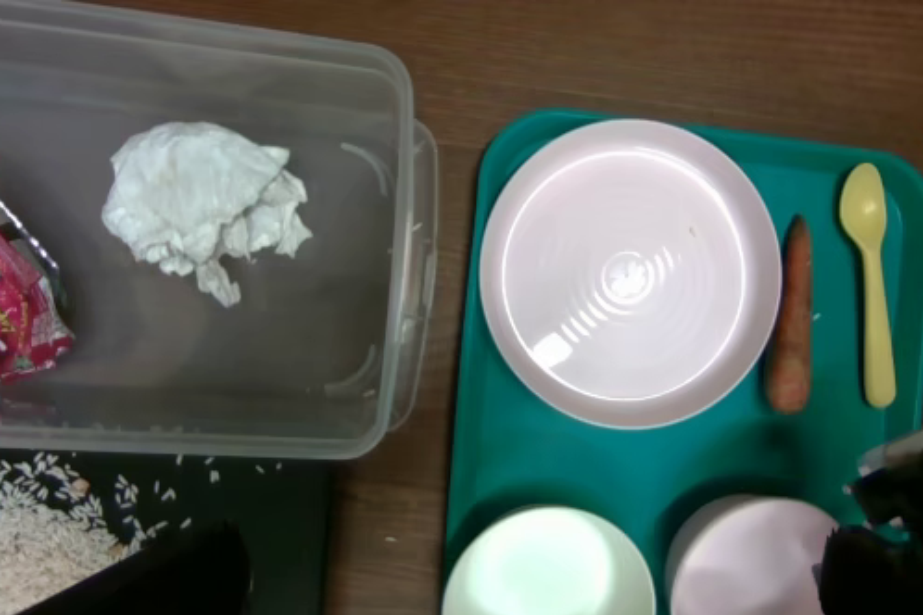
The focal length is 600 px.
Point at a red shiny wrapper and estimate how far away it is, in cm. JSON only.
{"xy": [19, 334], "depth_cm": 31.2}
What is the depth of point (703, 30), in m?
0.388
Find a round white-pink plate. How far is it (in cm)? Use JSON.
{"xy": [632, 275], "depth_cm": 37.8}
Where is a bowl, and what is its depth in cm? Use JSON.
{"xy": [549, 589], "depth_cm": 37.4}
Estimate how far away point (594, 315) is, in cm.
37.7
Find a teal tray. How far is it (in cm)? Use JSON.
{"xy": [532, 456], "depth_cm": 37.9}
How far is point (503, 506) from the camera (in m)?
0.377
